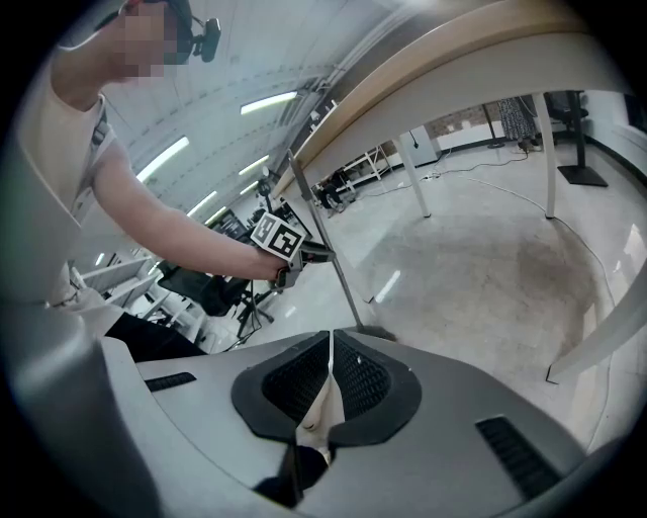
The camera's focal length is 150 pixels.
Of the surface at column 253, row 145 and the surface at column 226, row 308, the one sitting further away is the surface at column 253, row 145.
Relative to the camera, the surface at column 304, row 170 sits at a depth of 35 cm.
The nearer to the camera, of the surface at column 343, row 222 and the surface at column 289, row 230, is the surface at column 289, row 230.
The Euclidean distance from the surface at column 253, row 145 to the surface at column 304, row 170 measures 496 cm.
The distance separating the surface at column 339, row 209 and the surface at column 226, row 308 is roughly 231 cm.
From the lens, the surface at column 448, row 158 is about 191 cm away.
From the lens, the surface at column 339, row 209 is about 274 cm away.
